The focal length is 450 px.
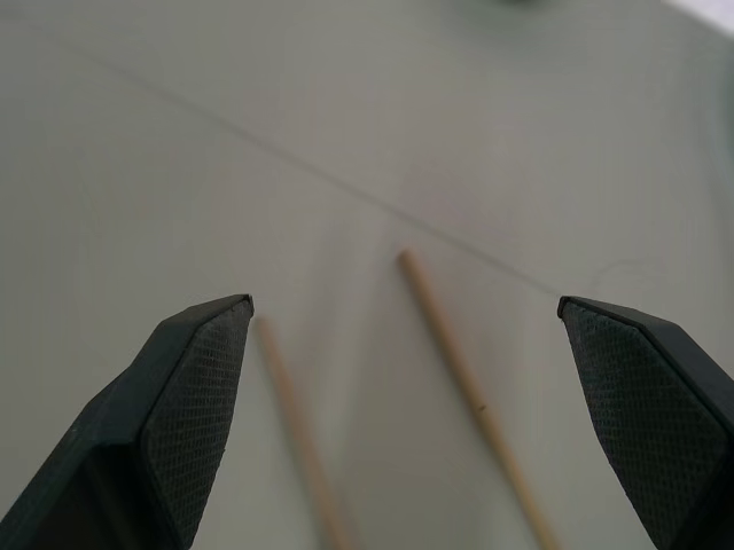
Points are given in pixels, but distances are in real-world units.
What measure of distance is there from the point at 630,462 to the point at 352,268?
184 mm

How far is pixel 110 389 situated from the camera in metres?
0.066

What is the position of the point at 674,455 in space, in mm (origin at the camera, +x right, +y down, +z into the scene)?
(45, 26, 65)

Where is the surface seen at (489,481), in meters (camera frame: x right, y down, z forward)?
(0.057, 0.095, 0.211)

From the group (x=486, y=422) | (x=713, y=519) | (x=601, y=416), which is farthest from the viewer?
(x=486, y=422)

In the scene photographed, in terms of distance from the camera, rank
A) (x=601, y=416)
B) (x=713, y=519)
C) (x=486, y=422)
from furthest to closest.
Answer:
(x=486, y=422) → (x=601, y=416) → (x=713, y=519)

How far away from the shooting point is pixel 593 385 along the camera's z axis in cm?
8.9

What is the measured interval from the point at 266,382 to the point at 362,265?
0.084 m

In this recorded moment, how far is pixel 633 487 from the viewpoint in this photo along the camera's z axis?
75 millimetres

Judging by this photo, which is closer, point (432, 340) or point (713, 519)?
point (713, 519)

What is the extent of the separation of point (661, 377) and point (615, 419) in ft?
0.052

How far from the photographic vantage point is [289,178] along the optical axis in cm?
26.5

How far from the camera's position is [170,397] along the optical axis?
63 millimetres

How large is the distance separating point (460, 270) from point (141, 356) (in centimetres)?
21.9

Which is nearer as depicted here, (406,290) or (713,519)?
(713,519)

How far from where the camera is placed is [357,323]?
0.768 ft

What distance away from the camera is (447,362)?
23.6 cm

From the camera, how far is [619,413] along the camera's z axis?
0.079 metres

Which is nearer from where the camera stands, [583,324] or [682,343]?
[682,343]

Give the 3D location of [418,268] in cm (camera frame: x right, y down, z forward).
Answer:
(2.9, -0.6, 26.1)

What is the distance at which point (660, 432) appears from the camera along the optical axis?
6.8cm

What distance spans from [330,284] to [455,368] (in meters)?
0.078

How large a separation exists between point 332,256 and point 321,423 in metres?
0.090
